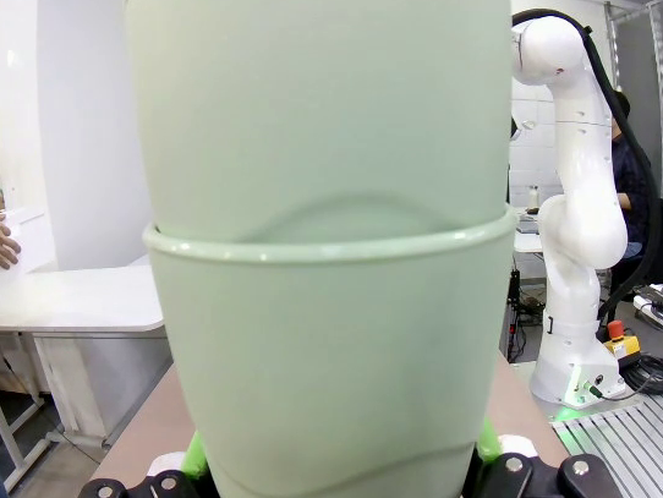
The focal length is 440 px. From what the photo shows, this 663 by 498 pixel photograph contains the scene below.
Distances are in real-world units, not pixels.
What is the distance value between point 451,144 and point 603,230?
731 mm

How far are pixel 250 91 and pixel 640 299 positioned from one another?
4.192 feet

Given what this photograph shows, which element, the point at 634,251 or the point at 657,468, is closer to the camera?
the point at 657,468

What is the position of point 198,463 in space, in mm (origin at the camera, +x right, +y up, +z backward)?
(-34, -56, -103)

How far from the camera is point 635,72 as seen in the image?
2.995 metres

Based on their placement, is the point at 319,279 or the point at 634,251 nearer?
the point at 319,279

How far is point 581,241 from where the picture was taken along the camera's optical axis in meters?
0.675

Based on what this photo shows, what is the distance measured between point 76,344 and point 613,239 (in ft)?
6.755

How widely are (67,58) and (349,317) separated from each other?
2191mm

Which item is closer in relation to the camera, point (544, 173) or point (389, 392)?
point (389, 392)

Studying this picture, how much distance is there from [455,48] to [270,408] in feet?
0.225

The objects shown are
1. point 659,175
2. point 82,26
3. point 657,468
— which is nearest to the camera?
point 657,468

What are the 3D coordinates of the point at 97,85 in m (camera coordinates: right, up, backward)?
(-1.185, 0.859, -1.949)

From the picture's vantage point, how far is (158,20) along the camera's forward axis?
0.063 metres

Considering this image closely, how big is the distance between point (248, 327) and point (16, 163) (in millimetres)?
1961

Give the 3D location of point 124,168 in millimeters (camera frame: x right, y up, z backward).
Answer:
(-1154, 465, -2274)

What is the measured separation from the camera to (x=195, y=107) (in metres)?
0.065

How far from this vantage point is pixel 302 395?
0.241ft

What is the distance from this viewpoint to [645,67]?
9.354ft

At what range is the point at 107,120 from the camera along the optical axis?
2.064 metres

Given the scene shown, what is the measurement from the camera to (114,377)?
81.43 inches

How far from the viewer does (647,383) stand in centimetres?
77.1

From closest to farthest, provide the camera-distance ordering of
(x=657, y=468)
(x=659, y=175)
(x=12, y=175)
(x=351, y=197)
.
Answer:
1. (x=351, y=197)
2. (x=657, y=468)
3. (x=12, y=175)
4. (x=659, y=175)
